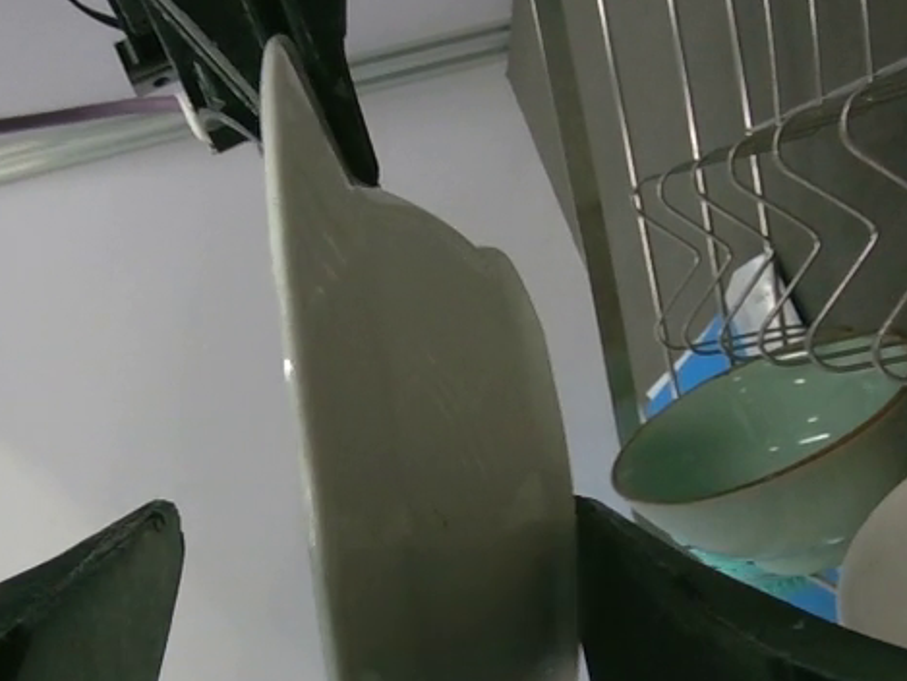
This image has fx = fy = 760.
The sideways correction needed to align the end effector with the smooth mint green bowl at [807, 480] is 14.7 cm right.
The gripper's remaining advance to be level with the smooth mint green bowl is 6.8 cm.
